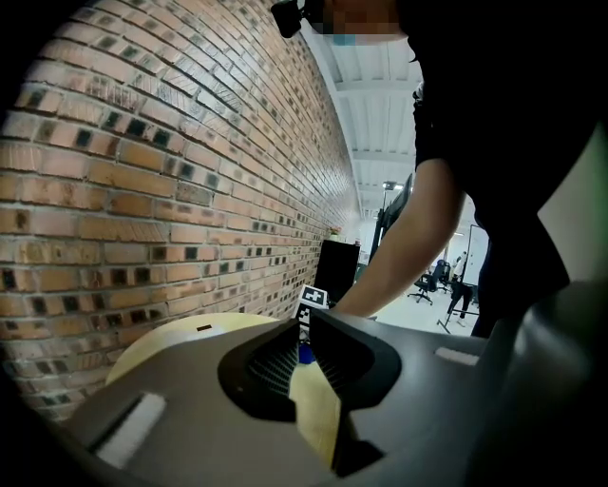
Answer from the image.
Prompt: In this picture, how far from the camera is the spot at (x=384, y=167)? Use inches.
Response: 110.0 in

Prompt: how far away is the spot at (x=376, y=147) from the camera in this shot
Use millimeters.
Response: 2287 mm

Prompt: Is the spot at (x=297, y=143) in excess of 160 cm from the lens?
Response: no

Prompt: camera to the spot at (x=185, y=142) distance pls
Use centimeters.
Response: 29.0 cm

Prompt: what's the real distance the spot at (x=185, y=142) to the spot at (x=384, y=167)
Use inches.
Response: 140.7 in

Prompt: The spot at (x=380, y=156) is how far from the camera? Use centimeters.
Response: 238.6 cm

